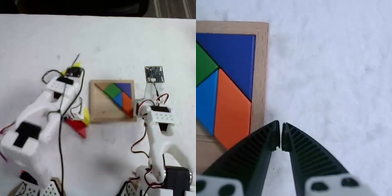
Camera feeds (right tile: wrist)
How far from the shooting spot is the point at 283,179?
0.472 feet

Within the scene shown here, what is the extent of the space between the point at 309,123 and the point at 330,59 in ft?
0.18

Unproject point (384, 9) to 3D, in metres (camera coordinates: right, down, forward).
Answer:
(0.076, -0.074, 0.157)

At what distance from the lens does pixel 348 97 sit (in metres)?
0.15

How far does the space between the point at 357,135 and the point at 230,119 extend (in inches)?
3.93

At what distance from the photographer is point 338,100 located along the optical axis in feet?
0.49

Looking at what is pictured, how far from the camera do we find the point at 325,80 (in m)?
0.15

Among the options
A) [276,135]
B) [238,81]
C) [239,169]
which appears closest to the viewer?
[239,169]

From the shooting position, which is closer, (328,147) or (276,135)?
(276,135)

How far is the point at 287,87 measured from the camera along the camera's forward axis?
149 millimetres

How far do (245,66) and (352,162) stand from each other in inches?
4.43

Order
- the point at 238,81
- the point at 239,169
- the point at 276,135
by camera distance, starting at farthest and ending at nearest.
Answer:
the point at 238,81 → the point at 276,135 → the point at 239,169

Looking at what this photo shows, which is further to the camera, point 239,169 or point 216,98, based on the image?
point 216,98

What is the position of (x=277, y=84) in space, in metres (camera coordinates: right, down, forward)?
(-0.013, -0.011, 0.149)

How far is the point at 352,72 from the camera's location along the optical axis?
15.2cm

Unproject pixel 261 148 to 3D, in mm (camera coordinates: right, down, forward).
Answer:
(-18, 28, 101)

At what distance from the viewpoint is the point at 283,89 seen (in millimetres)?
149

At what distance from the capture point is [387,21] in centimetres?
15.6

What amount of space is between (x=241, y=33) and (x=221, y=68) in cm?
3.3

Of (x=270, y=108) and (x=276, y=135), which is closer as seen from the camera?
(x=276, y=135)

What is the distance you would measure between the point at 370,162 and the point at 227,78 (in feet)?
0.42

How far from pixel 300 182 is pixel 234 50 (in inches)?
4.27

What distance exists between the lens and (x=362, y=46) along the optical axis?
0.15 metres
